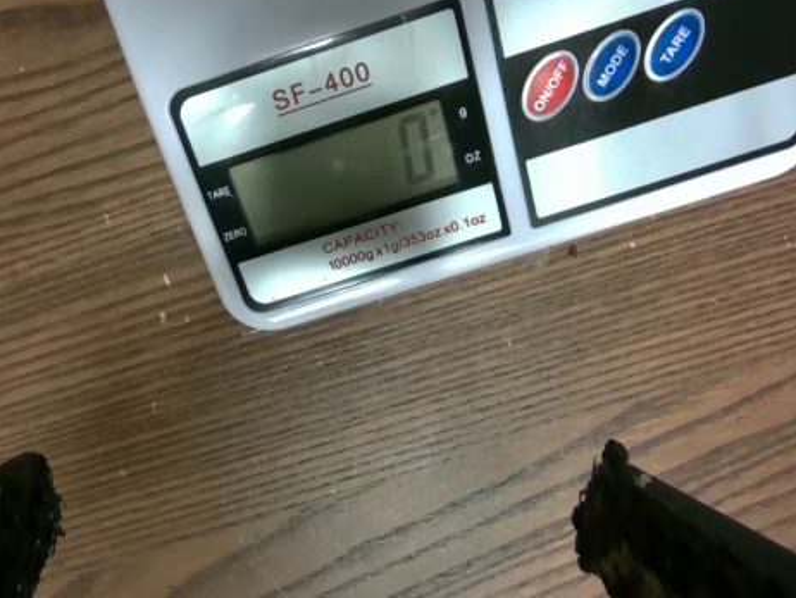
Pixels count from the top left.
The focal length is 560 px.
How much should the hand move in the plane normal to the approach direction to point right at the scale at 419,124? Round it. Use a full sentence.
The in-plane displacement from the gripper axis to the scale at 419,124 amounts to 2 centimetres to the right and 5 centimetres up.

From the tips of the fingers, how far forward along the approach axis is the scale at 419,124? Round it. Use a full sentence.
The fingertips would come level with the scale at 419,124 after a forward move of 6 centimetres.

